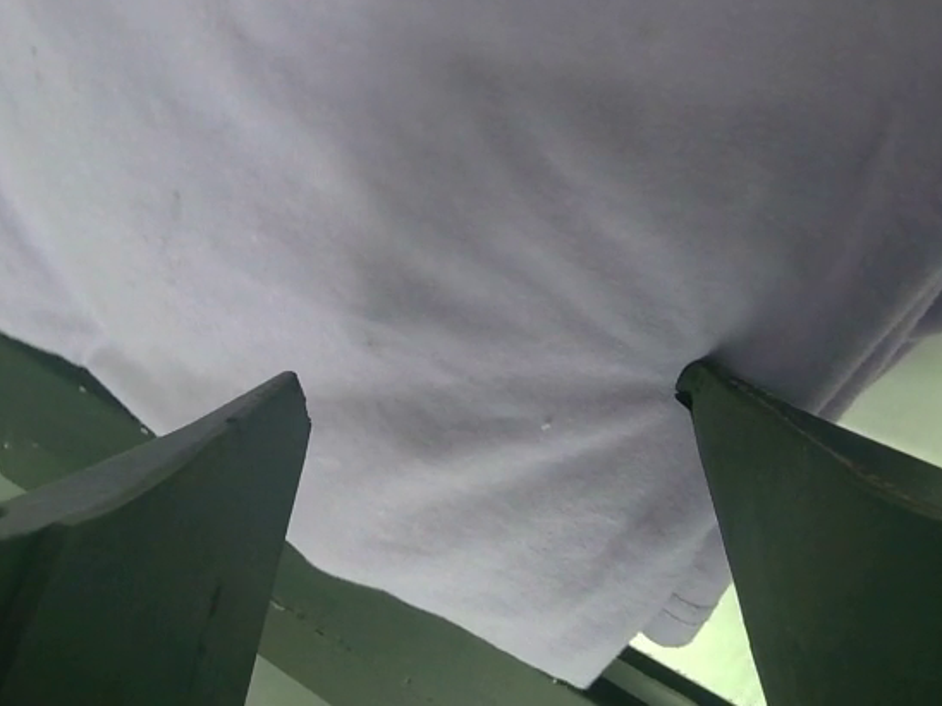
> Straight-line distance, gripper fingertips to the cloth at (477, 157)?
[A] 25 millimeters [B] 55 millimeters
B
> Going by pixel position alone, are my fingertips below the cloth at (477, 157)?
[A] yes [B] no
A
